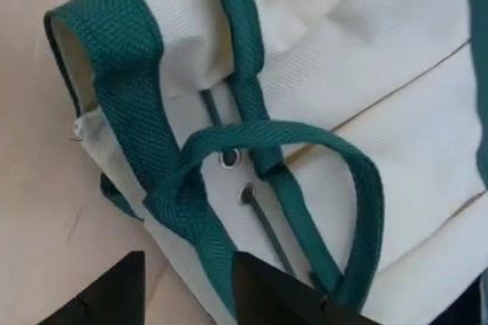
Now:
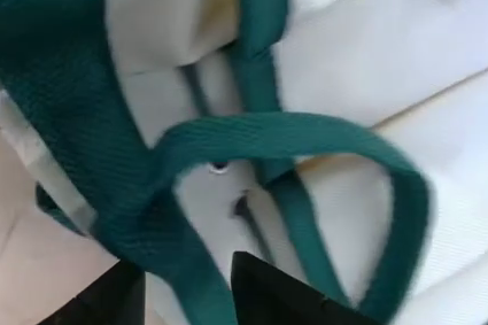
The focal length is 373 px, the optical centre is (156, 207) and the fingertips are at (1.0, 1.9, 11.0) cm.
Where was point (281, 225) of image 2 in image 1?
[278, 208]
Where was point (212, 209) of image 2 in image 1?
[226, 198]
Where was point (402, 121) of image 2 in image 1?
[354, 124]
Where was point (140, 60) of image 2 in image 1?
[176, 88]
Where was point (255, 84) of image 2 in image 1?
[248, 102]
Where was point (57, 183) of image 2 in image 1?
[120, 176]
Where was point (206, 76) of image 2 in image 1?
[216, 98]
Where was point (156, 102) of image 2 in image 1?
[184, 117]
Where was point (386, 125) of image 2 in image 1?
[342, 128]
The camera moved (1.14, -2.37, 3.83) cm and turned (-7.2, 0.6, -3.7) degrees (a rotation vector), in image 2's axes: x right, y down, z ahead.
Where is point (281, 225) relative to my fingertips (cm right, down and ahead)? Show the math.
Same point in image 1: (278, 208)
Lens distortion: small
With the camera's turn undone = (278, 208) rotated by (7.2, -0.6, 3.7) degrees = (276, 169)
Disparity in y = 169 - 225 = -56 px
Pixels from centre = 169 - 207 = -38 px
Depth = (focal length × move down - pixels from centre × move ahead) / disparity = (373 × (-2.37) - (-38) × 3.83) / (-56) = (-884.01 - (-145.54)) / (-56) = -738.47 / (-56) = 13.2 cm
Right of the camera = (x - centre x) × depth / focal length = (281 - 156) × 13.2 / 373 = 4.4 cm
Down from the camera = (y - centre y) × depth / focal length = (225 - 207) × 13.2 / 373 = 0.6 cm
From the fingertips = (right, down, depth) - fingertips = (4.4, 0.6, 13.2) - (1.0, 1.9, 11.0) = (3.4, -1.3, 2.2) cm
Between the fingers? no
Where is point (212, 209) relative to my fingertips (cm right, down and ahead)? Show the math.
Same point in image 1: (226, 198)
Lens distortion: small
With the camera's turn undone = (226, 198) rotated by (7.2, -0.6, 3.7) degrees = (225, 155)
Disparity in y = 155 - 209 = -54 px
Pixels from centre = 155 - 207 = -52 px
Depth = (focal length × move down - pixels from centre × move ahead) / disparity = (373 × (-2.37) - (-52) × 3.83) / (-54) = (-884.01 - (-199.16)) / (-54) = -684.85 / (-54) = 12.7 cm
Right of the camera = (x - centre x) × depth / focal length = (212 - 156) × 12.7 / 373 = 1.9 cm
Down from the camera = (y - centre y) × depth / focal length = (209 - 207) × 12.7 / 373 = 0.1 cm
From the fingertips = (right, down, depth) - fingertips = (1.9, 0.1, 12.7) - (1.0, 1.9, 11.0) = (0.9, -1.8, 1.7) cm
Between the fingers? no
